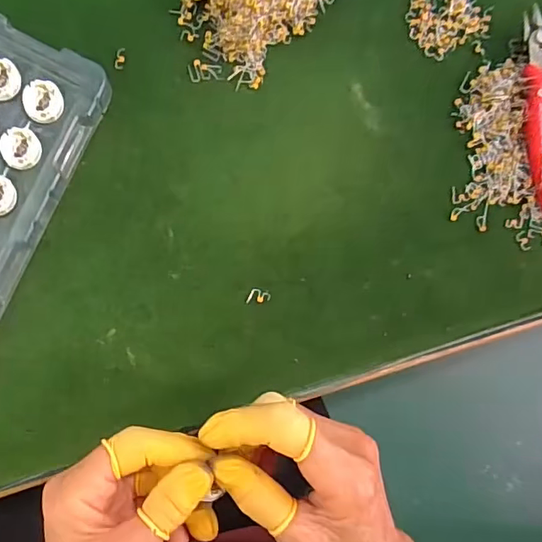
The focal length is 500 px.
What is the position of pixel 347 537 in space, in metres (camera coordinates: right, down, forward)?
(0.035, 0.123, 0.224)

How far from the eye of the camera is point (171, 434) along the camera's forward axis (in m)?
0.23

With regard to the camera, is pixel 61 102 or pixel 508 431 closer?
pixel 61 102

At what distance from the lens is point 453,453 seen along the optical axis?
1.59 meters

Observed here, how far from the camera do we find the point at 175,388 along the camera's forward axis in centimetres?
29.3

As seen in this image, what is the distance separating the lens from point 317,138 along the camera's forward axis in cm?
34.2

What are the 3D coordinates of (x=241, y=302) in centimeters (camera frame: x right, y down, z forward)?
(-2.0, 2.1, 31.3)

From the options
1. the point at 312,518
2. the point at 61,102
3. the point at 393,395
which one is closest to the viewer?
the point at 312,518

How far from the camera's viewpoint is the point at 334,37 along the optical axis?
355mm

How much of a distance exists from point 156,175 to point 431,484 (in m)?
1.62

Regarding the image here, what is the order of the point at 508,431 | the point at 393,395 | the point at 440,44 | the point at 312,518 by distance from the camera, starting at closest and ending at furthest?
the point at 312,518 → the point at 440,44 → the point at 508,431 → the point at 393,395

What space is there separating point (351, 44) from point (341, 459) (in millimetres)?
264

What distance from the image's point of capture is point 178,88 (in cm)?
32.5

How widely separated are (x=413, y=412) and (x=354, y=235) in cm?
148.5

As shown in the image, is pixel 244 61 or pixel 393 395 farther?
pixel 393 395

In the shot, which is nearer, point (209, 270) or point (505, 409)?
point (209, 270)

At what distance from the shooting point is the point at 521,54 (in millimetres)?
378

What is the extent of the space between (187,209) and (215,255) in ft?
0.11

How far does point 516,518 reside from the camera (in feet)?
4.66

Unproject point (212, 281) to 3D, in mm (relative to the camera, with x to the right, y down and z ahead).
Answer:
(-38, 8, 311)

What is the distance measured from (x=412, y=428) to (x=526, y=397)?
372 mm

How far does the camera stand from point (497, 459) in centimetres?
149.0

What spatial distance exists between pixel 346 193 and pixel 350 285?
5.9cm
